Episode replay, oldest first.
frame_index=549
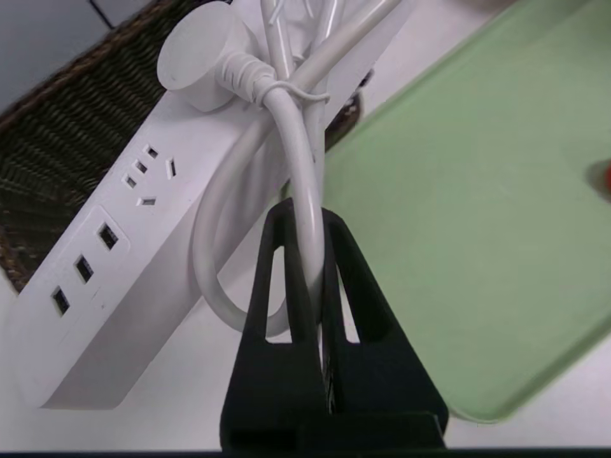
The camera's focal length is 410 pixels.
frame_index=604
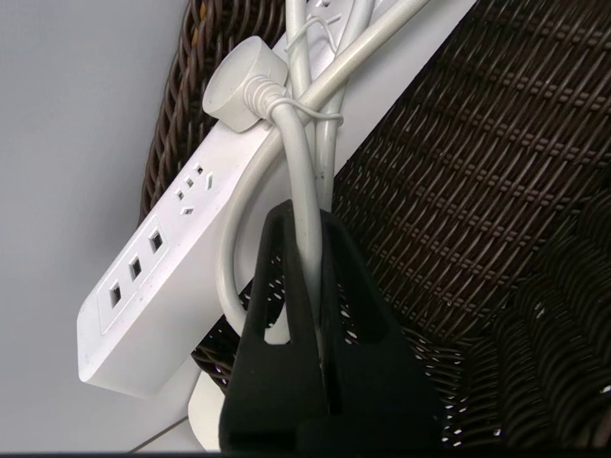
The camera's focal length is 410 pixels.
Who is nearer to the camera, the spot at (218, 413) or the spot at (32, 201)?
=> the spot at (32, 201)
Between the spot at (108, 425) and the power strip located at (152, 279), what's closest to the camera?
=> the power strip located at (152, 279)
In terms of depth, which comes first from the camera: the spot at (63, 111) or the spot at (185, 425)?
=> the spot at (63, 111)
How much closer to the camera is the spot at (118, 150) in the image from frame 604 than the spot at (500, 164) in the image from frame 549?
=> 0.205 meters
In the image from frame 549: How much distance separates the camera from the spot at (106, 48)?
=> 0.332 meters
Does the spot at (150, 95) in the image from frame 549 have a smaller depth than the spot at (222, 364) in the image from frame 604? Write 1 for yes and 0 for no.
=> 0
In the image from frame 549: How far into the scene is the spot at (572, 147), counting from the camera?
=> 0.386 meters
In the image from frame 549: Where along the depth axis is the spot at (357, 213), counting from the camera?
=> 0.387 meters
